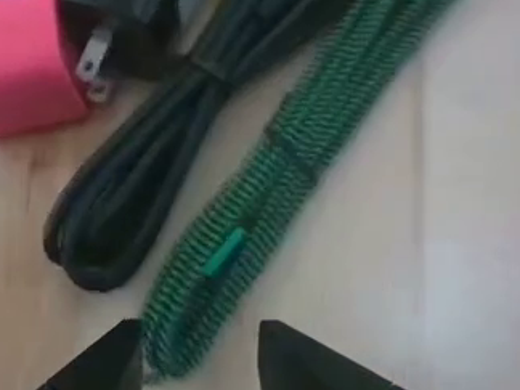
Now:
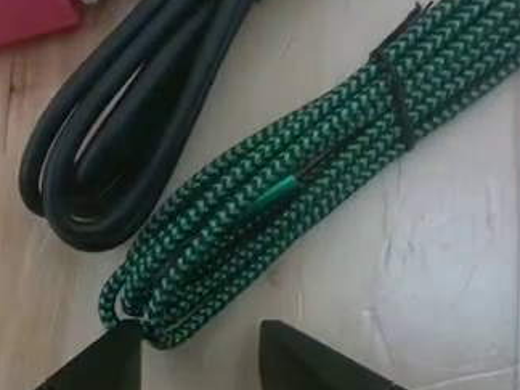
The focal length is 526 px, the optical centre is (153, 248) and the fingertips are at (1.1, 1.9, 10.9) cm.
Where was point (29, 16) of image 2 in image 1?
[50, 111]
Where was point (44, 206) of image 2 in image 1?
[61, 257]
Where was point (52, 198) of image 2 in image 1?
[69, 251]
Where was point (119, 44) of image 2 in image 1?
[121, 139]
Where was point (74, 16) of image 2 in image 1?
[85, 111]
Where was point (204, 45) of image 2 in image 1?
[185, 141]
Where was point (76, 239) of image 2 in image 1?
[86, 283]
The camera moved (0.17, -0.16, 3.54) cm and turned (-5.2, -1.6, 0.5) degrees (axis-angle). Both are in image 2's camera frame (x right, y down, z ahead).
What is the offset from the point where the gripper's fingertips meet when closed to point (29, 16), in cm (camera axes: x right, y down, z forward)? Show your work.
Match in image 1: (50, 111)
Lens distortion: small
Without the rotation = (50, 111) rotated by (5.2, 1.6, -0.5) degrees = (61, 60)
Parallax in y = 60 - 16 = 44 px
Pixels from centre = 60 - 248 = -188 px
Depth = (focal length × move down - pixels from centre × move ahead) / parallax = (526 × (-0.16) - (-188) × 3.54) / 44 = (-84.16 - (-665.52)) / 44 = 581.36 / 44 = 13.2 cm
Right of the camera = (x - centre x) × depth / focal length = (29 - 153) × 13.2 / 526 = -3.1 cm
Down from the camera = (y - centre y) × depth / focal length = (16 - 248) × 13.2 / 526 = -5.8 cm
From the fingertips = (right, down, depth) - fingertips = (-3.1, -5.8, 13.2) - (1.1, 1.9, 10.9) = (-4.2, -7.7, 2.3) cm
Between the fingers? no
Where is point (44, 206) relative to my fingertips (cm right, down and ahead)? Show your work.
Match in image 1: (61, 257)
Lens distortion: small
Without the rotation = (61, 257) rotated by (5.2, 1.6, -0.5) degrees = (76, 210)
Parallax in x = 76 - 44 = 32 px
Pixels from centre = 76 - 153 = -77 px
Depth = (focal length × move right - pixels from centre × move ahead) / parallax = (526 × 0.17 - (-77) × 3.54) / 32 = (89.42 - (-272.58)) / 32 = 362 / 32 = 11.3 cm
Right of the camera = (x - centre x) × depth / focal length = (44 - 153) × 11.3 / 526 = -2.3 cm
Down from the camera = (y - centre y) × depth / focal length = (206 - 248) × 11.3 / 526 = -0.9 cm
From the fingertips = (right, down, depth) - fingertips = (-2.3, -0.9, 11.3) - (1.1, 1.9, 10.9) = (-3.4, -2.8, 0.4) cm
Between the fingers? no
